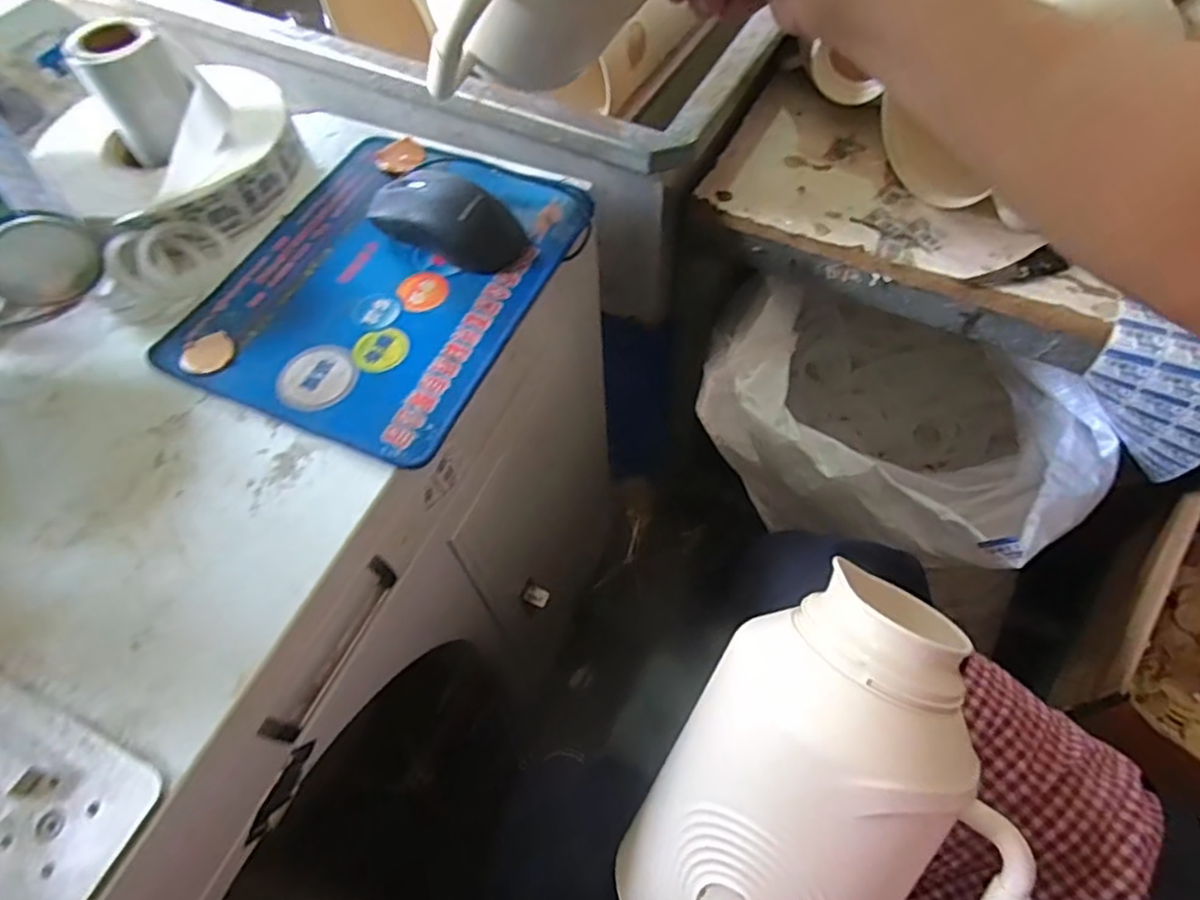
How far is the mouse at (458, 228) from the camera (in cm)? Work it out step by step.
Edge pixels: (382, 186), (528, 252)
Real size ≈ 11.2 cm
Size in pixels = √((528 − 382)² + (252 − 186)²) = 160 px
Focal length ≈ 650 px
Distance from the camera = focal length × real size ÷ size in pixels = 650 × 11.2 ÷ 160 = 45.5 cm
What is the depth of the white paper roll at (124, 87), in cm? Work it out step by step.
Edge pixels: (75, 29), (170, 160)
Real size ≈ 11.4 cm
Size in pixels = √((170 − 75)² + (160 − 29)²) = 162 px
Distance from the camera = focal length × real size ÷ size in pixels = 650 × 11.4 ÷ 162 = 45.7 cm
